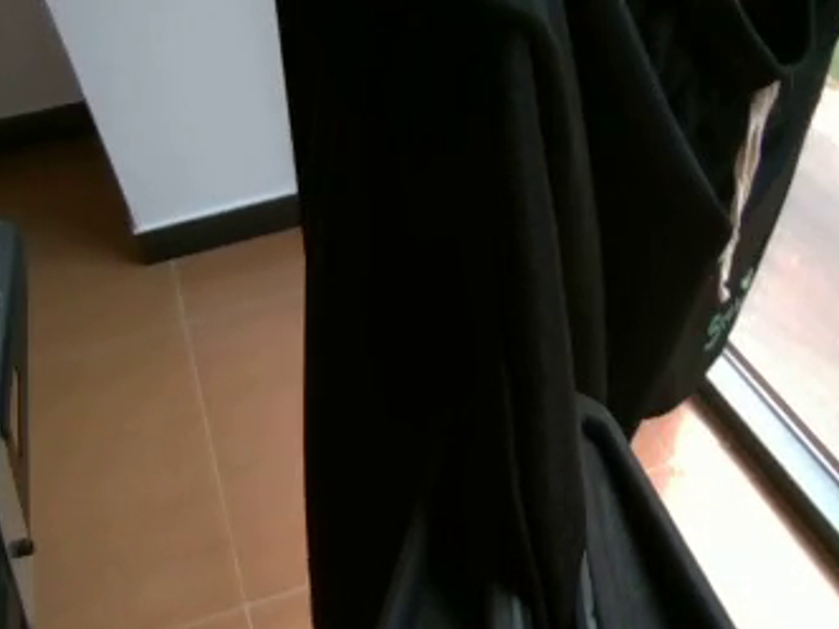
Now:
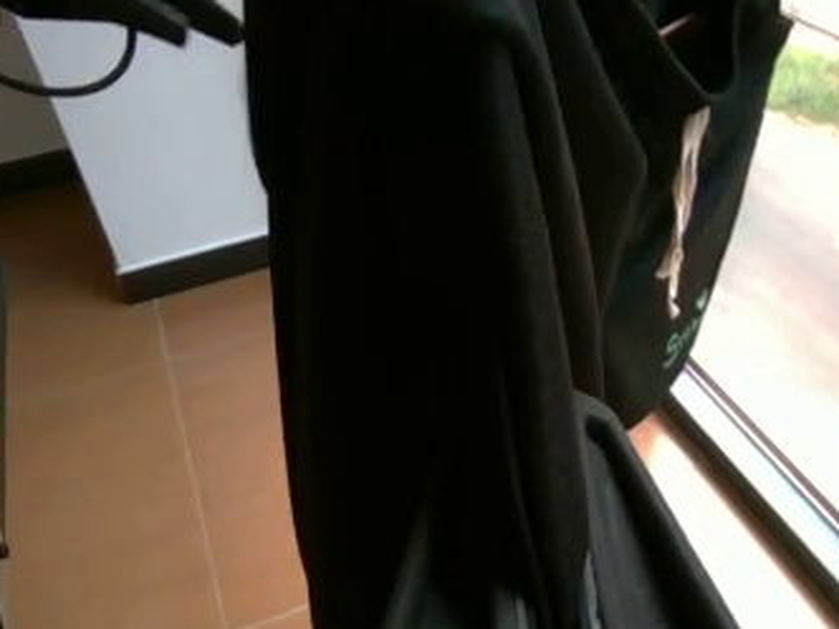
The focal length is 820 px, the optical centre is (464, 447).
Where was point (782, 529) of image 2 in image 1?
[801, 505]
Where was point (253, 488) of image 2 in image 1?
[264, 457]
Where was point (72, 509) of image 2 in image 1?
[80, 475]
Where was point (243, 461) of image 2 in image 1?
[254, 428]
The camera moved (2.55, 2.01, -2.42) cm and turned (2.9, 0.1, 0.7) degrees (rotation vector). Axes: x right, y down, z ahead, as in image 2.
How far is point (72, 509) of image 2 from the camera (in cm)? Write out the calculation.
Match in image 1: (80, 475)
Lens distortion: small
With the camera's turn undone = (80, 475) rotated by (-2.9, -0.1, -0.7) degrees = (78, 521)
Disparity in y = 521 - 509 = 12 px
Pixels from centre = 521 - 447 = 74 px
Depth = (focal length * move down - pixels from centre * move ahead) / disparity = (820 * 2.01 - 74 * (-2.42)) / 12 = (1648.2 - (-179.08)) / 12 = 1827.28 / 12 = 152.3 cm
